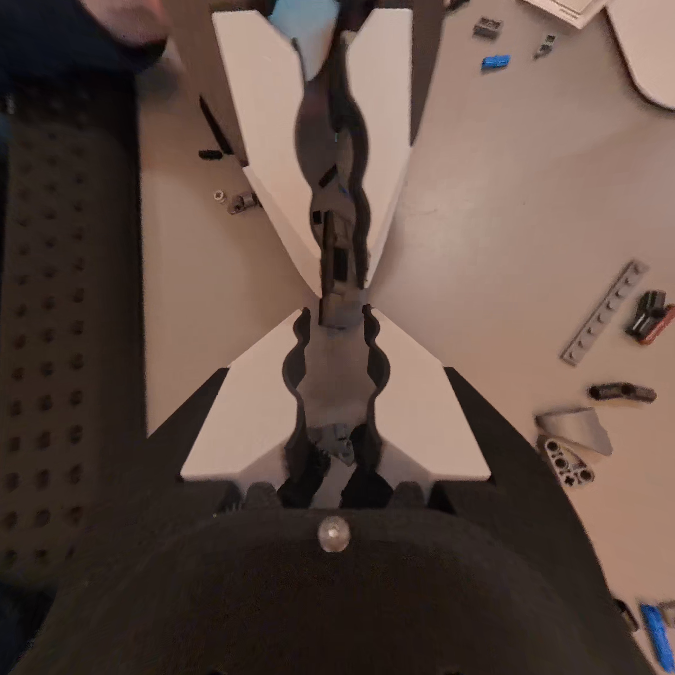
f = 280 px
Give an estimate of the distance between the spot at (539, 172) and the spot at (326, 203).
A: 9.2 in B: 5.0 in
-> B
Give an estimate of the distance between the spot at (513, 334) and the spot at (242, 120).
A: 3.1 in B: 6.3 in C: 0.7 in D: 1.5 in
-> B
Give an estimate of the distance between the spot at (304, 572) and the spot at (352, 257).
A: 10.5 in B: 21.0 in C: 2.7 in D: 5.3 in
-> D
